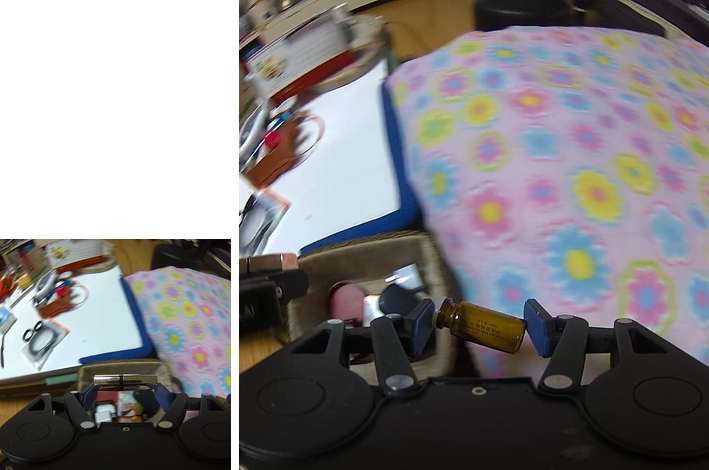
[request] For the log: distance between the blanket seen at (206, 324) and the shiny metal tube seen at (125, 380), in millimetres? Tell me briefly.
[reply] Estimated: 314 millimeters.
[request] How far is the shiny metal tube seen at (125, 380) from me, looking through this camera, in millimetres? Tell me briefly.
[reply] Close to 136 millimeters.
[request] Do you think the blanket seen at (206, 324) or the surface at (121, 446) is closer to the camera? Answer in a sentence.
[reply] Pretty sure it's the surface at (121, 446).
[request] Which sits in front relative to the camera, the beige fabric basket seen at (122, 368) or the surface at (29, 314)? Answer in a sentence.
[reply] The beige fabric basket seen at (122, 368) sits closer.
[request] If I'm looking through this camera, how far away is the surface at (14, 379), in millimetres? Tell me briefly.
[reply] About 375 millimeters from the camera.
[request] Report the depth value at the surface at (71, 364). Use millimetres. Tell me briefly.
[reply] 370 millimeters or so.
